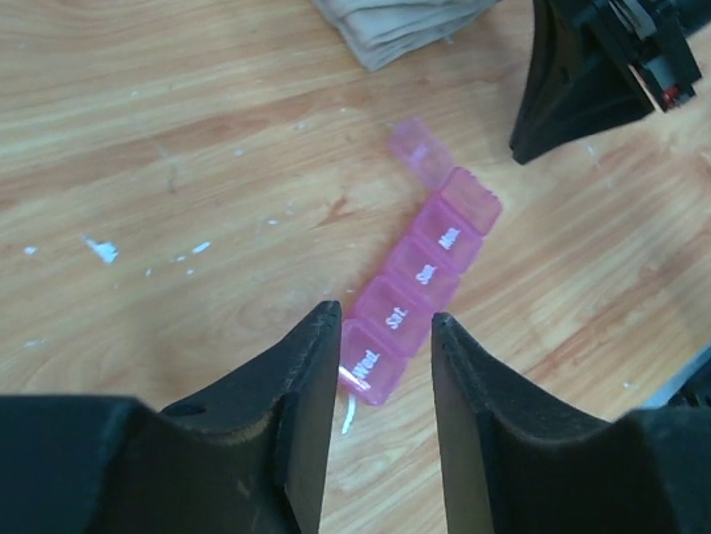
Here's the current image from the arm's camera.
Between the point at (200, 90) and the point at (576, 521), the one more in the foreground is the point at (576, 521).
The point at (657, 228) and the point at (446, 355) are 360 mm apart.
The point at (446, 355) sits 107 mm from the camera.
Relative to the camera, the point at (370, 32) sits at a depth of 289 mm.
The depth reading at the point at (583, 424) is 71 mm.
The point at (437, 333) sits 124 mm from the camera.
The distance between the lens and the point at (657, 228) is 389 mm.
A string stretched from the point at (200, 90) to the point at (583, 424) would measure 256 mm.
